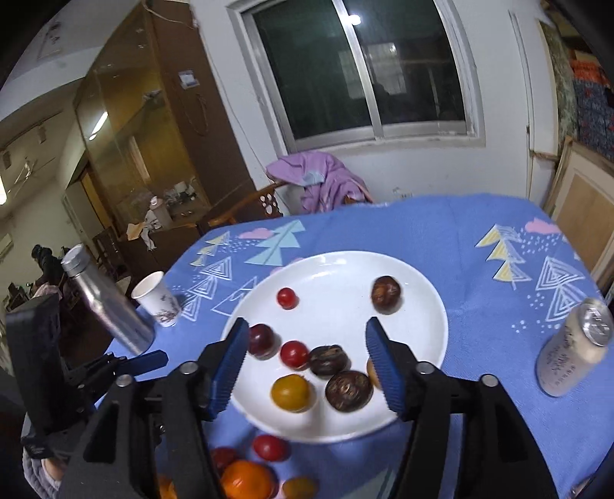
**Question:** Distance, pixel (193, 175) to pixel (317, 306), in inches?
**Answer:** The distance is about 40.9 in.

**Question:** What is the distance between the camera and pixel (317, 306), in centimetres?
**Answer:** About 31.2 cm from the camera.

